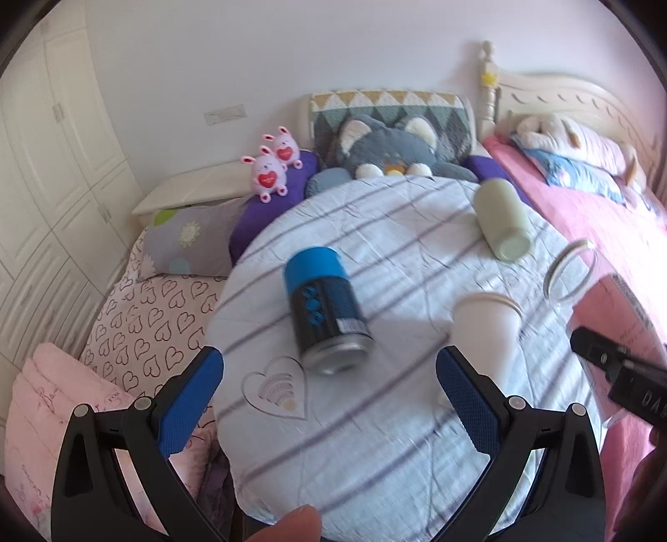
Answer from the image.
distance the white paper cup near (486,329) and the pale green cup near (502,217)
I need it in centimeters.
Answer: 17.7 centimetres
the table near (375,438) or the grey cat cushion near (392,146) nearer to camera
Answer: the table
What depth does the camera see the pale green cup near (502,217) at (centimeters)?
Answer: 26.4 centimetres
Need to know if the white paper cup near (486,329) is further from the camera than the spot at (457,218).
Answer: no
Please compare the spot at (135,212) and the spot at (186,257) and say which is nearer to the camera.
Answer: the spot at (186,257)
